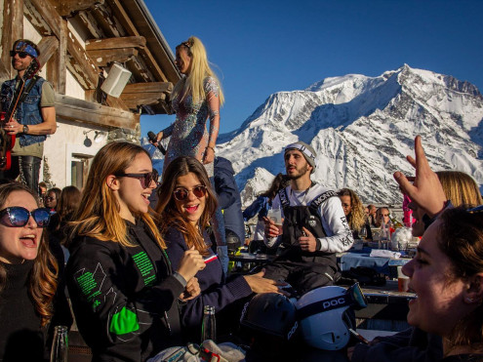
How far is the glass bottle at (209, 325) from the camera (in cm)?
222.5
